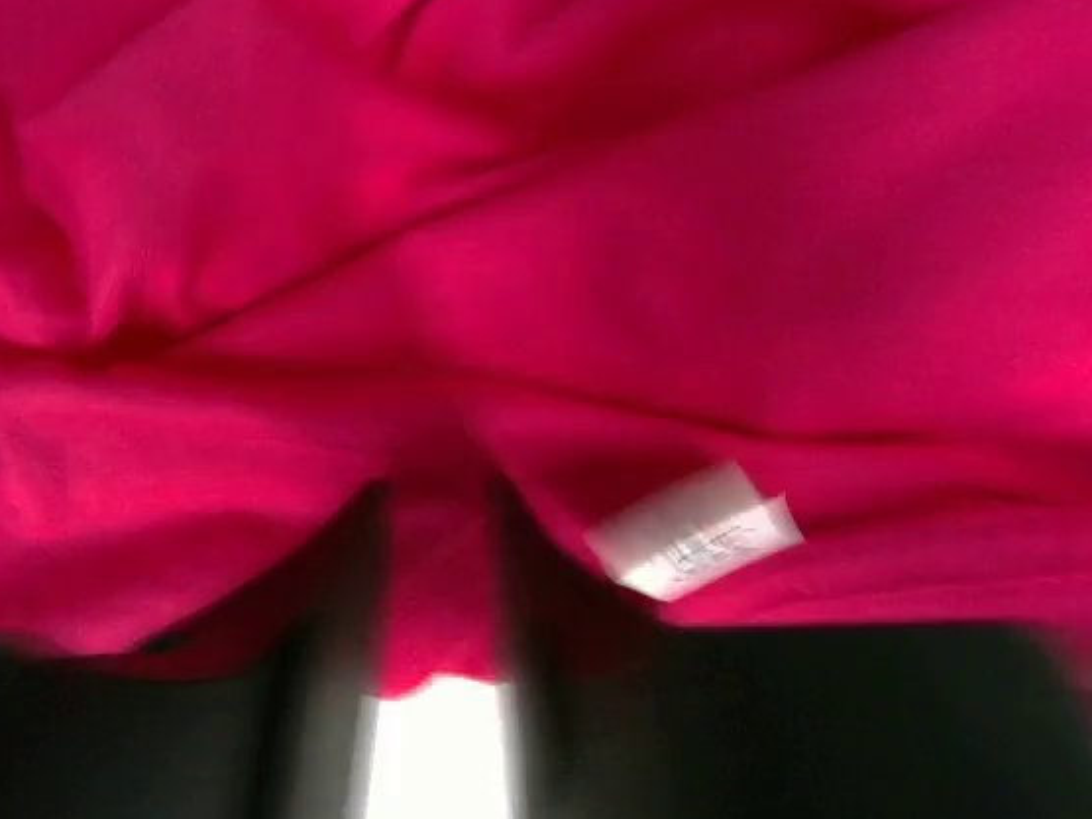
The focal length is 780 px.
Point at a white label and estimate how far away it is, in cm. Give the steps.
Location: (709, 525)
Edges: (672, 487), (714, 580)
Span in the image = √((714 - 672)² + (580 - 487)²) = 102 px
Real span ≈ 1.9 cm
Distance from the camera = focal length × real span / span in the image = 780 × 1.9 / 102 = 14.5 cm
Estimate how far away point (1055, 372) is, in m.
0.122
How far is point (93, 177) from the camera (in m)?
0.123
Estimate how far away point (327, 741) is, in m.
0.089
